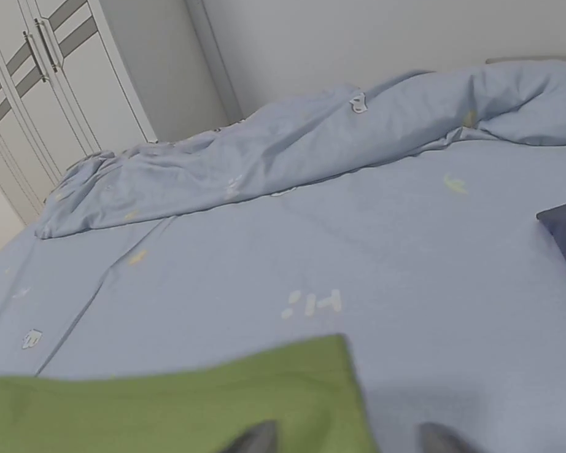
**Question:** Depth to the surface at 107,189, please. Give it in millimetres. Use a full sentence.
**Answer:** The surface at 107,189 is at a depth of 723 mm.

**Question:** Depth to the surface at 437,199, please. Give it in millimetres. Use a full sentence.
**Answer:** The surface at 437,199 is at a depth of 321 mm.

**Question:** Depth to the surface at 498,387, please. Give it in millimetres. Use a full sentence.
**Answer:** The surface at 498,387 is at a depth of 140 mm.

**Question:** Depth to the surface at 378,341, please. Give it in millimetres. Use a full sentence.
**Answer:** The surface at 378,341 is at a depth of 200 mm.

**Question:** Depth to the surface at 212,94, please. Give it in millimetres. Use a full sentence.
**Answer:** The surface at 212,94 is at a depth of 1485 mm.

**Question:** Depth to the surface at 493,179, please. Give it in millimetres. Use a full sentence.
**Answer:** The surface at 493,179 is at a depth of 319 mm.

